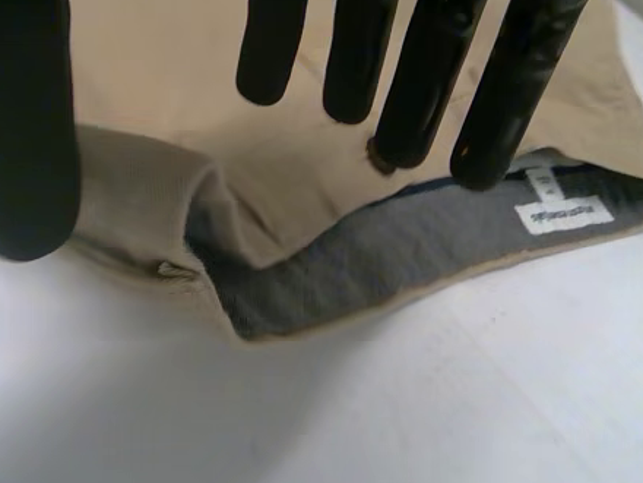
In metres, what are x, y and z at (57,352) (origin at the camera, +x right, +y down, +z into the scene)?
(-0.072, 0.030, 0.153)

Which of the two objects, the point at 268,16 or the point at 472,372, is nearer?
the point at 268,16

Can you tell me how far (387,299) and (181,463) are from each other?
0.317ft

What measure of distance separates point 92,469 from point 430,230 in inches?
6.23

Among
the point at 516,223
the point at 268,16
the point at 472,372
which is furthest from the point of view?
the point at 516,223

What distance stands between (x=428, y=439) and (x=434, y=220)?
9.5 centimetres

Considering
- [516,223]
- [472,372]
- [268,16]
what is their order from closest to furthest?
1. [268,16]
2. [472,372]
3. [516,223]

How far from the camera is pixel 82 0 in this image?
235mm

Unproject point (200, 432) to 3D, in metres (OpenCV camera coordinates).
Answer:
(-0.033, 0.052, 0.158)

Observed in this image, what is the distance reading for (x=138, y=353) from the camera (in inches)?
6.43

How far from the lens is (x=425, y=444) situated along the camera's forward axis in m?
0.188

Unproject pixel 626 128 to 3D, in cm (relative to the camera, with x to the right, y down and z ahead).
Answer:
(16.2, -6.1, 31.5)

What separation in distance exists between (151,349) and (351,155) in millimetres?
121

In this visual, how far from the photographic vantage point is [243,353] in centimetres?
17.8

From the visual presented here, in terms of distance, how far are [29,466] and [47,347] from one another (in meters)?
0.031

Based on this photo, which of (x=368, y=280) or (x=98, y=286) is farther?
(x=368, y=280)

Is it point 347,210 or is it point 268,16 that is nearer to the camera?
point 268,16

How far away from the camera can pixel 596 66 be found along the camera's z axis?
12.41 inches

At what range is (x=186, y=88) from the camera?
0.238 m

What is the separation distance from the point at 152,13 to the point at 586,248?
23.5cm

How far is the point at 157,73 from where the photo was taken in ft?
0.772

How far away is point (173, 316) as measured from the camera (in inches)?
6.88

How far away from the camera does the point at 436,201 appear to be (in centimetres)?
25.6
